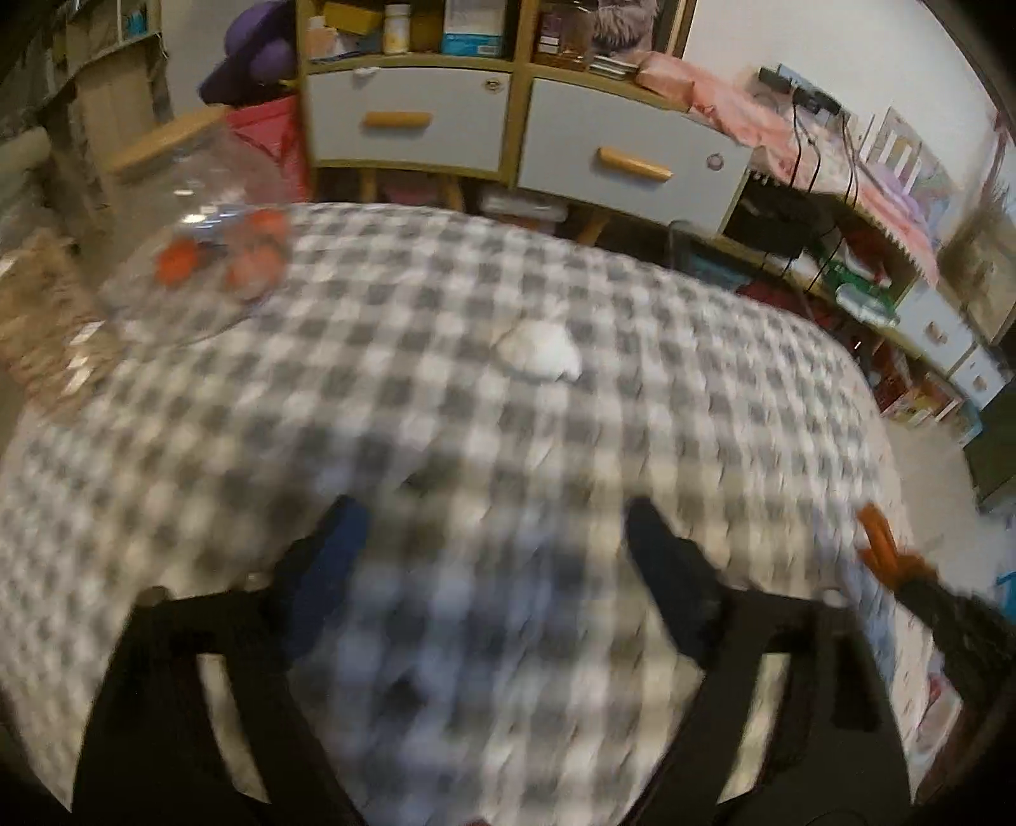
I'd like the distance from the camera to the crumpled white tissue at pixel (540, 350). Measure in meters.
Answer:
0.189 m
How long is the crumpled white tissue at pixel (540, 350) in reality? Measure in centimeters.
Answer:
4.4 cm
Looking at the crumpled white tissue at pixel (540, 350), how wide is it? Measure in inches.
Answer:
1.2 in
